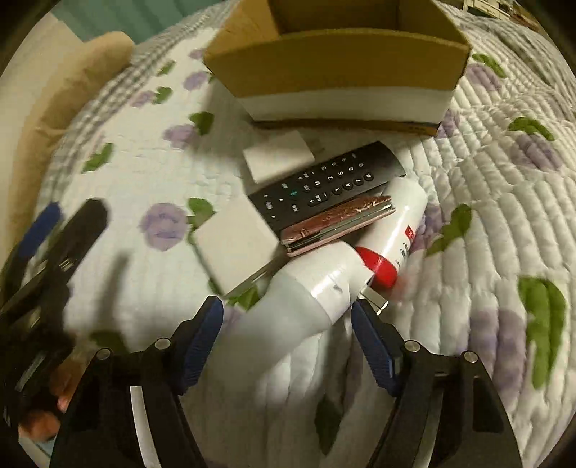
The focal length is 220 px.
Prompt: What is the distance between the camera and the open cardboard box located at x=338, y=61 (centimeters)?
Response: 10.4 cm or so.

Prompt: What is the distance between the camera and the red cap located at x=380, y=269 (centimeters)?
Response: 11.9 cm or so.

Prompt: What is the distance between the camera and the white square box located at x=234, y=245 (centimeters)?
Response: 13.7 cm or so.

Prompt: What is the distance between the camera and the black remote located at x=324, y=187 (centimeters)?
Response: 16.4 cm or so.

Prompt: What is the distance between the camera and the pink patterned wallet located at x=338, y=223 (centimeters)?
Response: 11.6 cm or so.

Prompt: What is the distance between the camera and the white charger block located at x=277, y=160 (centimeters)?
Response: 17.3 cm or so.

